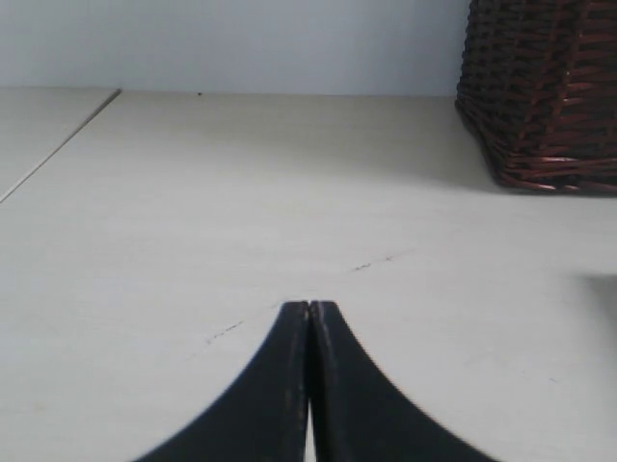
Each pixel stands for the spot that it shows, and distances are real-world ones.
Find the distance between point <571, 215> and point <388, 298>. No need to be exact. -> In the real scene, point <571, 215> and point <388, 298> are separated by 204 mm, point to point.
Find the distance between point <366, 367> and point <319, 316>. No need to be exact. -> In the real scene, point <366, 367> and point <319, 316> are separated by 22 mm, point to point.
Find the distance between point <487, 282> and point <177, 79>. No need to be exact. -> In the real scene, point <487, 282> and point <177, 79> are separated by 516 mm, point to point.
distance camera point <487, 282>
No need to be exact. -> The camera's distance to point <487, 282> comes out to 366 mm.
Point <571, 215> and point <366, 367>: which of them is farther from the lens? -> When point <571, 215> and point <366, 367> are compared by camera distance, the farther is point <571, 215>.
